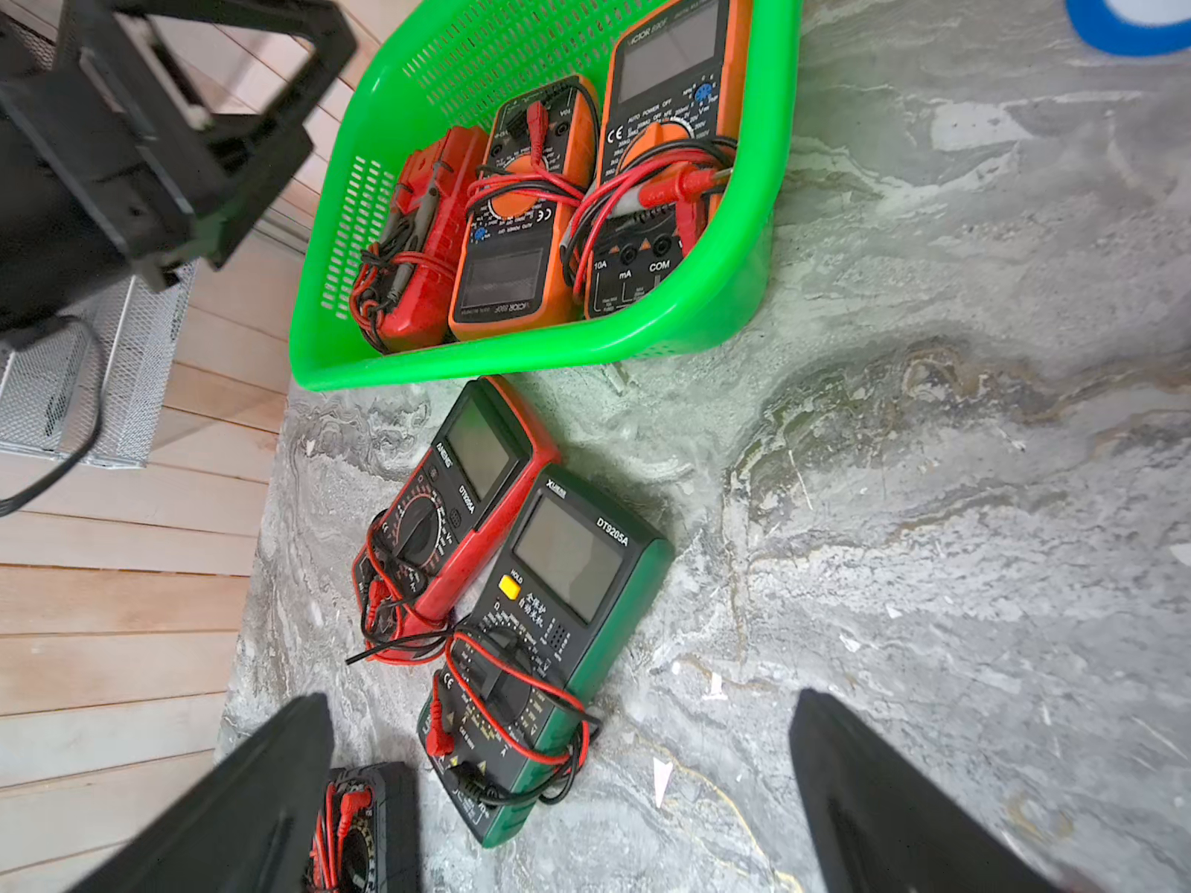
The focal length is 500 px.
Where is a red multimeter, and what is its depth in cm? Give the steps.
Pixel: (438, 534)
Edges: (364, 656), (522, 399)
Size in the image = √((522 − 364)² + (656 − 399)²) = 302 px
True size ≈ 19.2 cm
Depth = focal length × true size ÷ size in the image = 500 × 19.2 ÷ 302 = 31.8 cm
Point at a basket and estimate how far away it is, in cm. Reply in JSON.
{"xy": [467, 53], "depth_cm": 38.2}
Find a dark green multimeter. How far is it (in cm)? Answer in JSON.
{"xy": [581, 565], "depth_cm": 25.6}
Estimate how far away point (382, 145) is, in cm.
42.2
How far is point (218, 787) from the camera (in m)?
0.066
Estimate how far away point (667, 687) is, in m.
0.244
